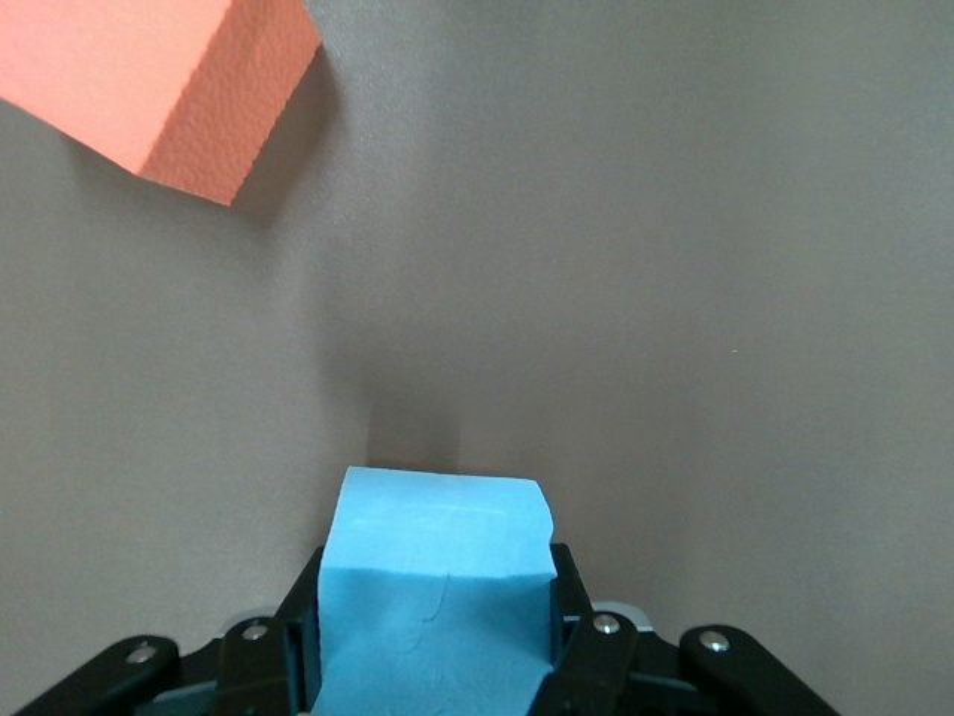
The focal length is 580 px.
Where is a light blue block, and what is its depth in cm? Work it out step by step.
Pixel: (436, 575)
Edges: (319, 590), (548, 598)
Apparent size = √((548 − 319)² + (598 − 590)²) = 229 px
Real size ≈ 5.0 cm
Depth = focal length × real size ÷ apparent size = 580 × 5.0 ÷ 229 = 12.7 cm
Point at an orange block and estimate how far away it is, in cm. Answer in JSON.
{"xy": [173, 88], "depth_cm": 12.2}
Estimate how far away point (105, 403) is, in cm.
18.9
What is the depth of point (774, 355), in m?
0.208
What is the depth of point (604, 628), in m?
0.112
